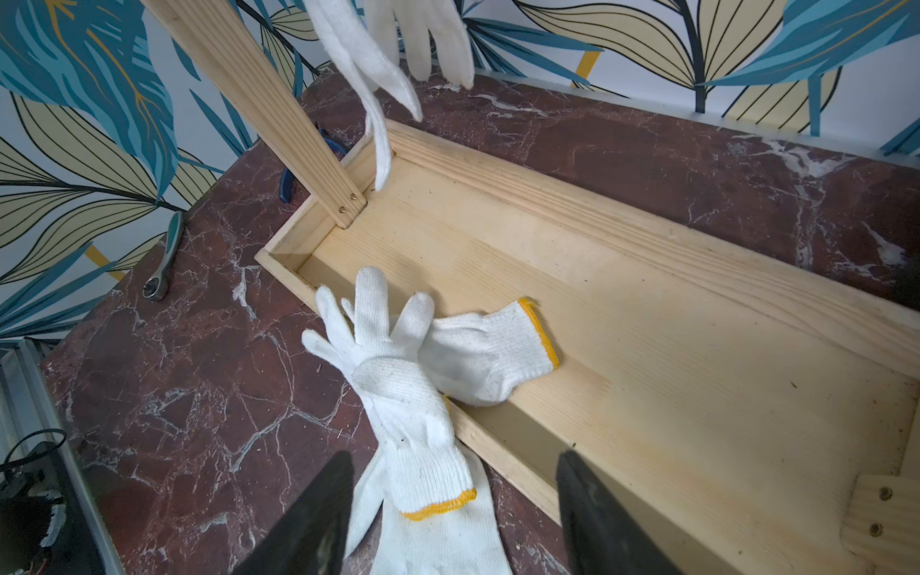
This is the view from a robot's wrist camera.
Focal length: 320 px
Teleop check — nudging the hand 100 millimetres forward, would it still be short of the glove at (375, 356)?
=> yes
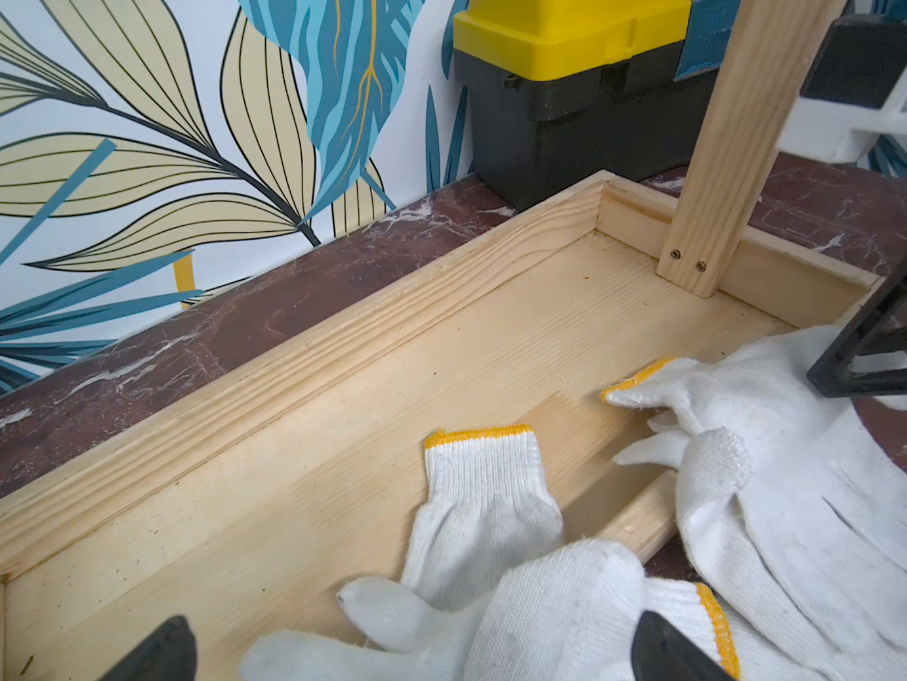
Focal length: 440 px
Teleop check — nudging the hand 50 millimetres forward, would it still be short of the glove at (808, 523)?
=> yes
